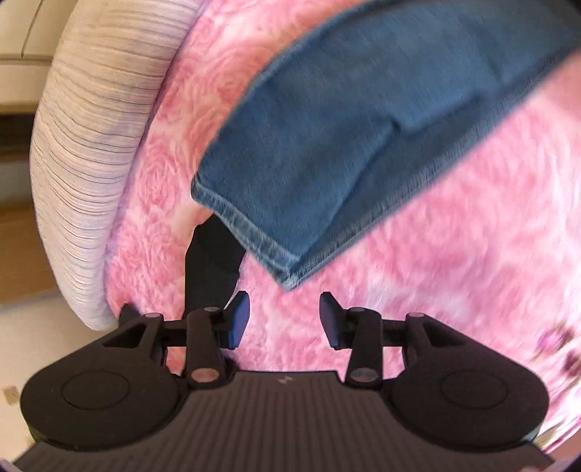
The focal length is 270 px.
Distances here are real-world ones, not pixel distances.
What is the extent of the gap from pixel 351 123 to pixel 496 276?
6.88 inches

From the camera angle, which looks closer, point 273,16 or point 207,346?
point 207,346

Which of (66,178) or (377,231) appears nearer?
(377,231)

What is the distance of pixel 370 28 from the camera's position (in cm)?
17.3

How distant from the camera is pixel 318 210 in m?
0.228

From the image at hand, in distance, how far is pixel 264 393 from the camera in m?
0.056

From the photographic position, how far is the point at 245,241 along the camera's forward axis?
0.258 metres

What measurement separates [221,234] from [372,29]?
252 mm

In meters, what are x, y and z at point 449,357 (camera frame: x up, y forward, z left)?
(-0.034, 0.062, -0.046)

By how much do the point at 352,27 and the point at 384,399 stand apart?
0.862ft

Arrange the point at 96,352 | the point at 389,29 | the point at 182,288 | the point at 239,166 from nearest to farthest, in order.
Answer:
1. the point at 96,352
2. the point at 389,29
3. the point at 239,166
4. the point at 182,288

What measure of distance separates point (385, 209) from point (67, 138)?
459 mm

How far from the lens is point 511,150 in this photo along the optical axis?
147 millimetres

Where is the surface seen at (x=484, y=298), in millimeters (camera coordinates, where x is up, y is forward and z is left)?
(-48, 174, -161)

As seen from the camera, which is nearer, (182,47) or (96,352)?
(96,352)

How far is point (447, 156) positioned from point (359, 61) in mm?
109

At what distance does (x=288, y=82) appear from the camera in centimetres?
21.7

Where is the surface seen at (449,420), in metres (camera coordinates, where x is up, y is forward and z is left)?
(-0.040, 0.041, -0.035)

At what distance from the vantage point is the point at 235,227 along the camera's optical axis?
0.848 feet

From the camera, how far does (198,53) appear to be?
0.939 ft

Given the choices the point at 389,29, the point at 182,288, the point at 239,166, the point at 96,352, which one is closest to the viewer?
the point at 96,352

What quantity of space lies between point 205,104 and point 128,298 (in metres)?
0.403

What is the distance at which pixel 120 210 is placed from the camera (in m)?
0.426
